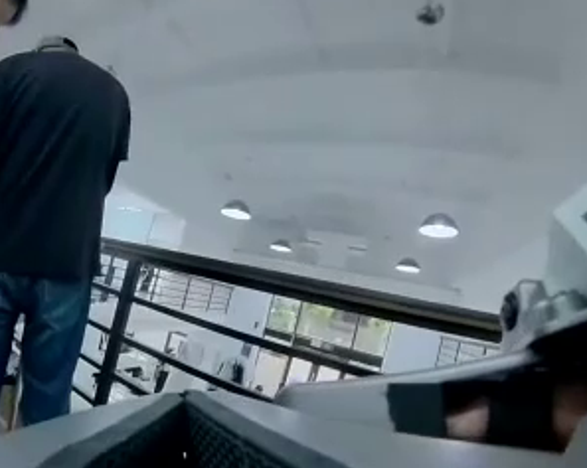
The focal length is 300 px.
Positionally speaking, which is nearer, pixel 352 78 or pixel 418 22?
pixel 418 22

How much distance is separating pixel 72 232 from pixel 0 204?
0.592 feet

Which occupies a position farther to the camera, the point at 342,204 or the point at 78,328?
the point at 342,204

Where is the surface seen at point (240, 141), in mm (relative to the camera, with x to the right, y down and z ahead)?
(-884, -1666, 5196)

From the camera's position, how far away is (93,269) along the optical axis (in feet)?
2.134

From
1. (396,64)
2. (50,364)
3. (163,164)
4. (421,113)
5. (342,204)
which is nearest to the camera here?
(50,364)

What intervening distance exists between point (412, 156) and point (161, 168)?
429.5cm

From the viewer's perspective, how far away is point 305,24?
9.525 ft

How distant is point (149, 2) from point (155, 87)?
1594 millimetres

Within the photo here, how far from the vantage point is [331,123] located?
4.537 meters

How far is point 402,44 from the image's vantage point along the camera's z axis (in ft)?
9.936

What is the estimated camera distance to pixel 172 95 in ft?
13.476

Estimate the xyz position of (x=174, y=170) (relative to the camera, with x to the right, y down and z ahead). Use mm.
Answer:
(-2196, -1257, 5331)

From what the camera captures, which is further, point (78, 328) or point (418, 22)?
point (418, 22)

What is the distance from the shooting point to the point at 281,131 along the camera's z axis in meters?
4.841

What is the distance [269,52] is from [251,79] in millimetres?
567

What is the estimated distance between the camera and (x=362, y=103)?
404.1cm

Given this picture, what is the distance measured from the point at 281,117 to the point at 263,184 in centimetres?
193.4

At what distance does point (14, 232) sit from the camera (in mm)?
449

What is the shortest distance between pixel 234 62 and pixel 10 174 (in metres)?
3.633

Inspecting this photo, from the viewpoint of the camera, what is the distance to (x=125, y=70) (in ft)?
11.234

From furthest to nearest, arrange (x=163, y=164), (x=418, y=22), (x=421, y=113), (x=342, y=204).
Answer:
(x=342, y=204) → (x=163, y=164) → (x=421, y=113) → (x=418, y=22)

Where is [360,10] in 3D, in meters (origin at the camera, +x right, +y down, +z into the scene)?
(0.786, -2.128, 2.680)
